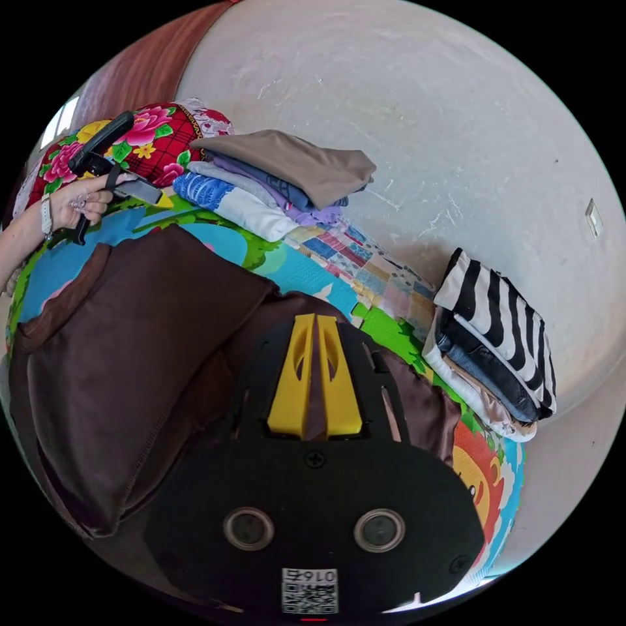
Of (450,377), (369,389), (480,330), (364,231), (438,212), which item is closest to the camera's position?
(369,389)

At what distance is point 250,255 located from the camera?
14.69 inches

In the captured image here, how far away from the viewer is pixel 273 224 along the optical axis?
1.279 ft

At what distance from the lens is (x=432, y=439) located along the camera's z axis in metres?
0.23

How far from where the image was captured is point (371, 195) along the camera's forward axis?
0.57 m

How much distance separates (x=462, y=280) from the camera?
1.198 ft

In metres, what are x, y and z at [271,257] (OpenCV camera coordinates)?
(-0.100, -0.142, 0.394)

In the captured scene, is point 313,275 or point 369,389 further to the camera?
point 313,275

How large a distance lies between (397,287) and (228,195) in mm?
546

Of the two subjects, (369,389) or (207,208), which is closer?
(369,389)

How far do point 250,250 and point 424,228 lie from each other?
0.59 metres

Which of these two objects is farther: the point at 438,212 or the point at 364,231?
the point at 364,231

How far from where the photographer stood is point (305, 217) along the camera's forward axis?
1.405 feet

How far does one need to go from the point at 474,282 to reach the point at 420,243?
27.6cm

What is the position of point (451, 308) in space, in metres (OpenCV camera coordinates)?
(0.246, -0.022, 0.280)

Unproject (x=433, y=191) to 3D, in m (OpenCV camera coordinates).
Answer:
(0.399, -0.434, 0.453)

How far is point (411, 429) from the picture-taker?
0.788 feet

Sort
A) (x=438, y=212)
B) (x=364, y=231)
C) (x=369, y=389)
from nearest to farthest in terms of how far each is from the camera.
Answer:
1. (x=369, y=389)
2. (x=438, y=212)
3. (x=364, y=231)

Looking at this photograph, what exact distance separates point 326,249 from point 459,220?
1.590 feet

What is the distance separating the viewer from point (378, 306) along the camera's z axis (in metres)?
0.43

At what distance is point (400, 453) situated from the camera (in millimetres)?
45

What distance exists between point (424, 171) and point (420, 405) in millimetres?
685

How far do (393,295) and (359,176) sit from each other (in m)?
0.39
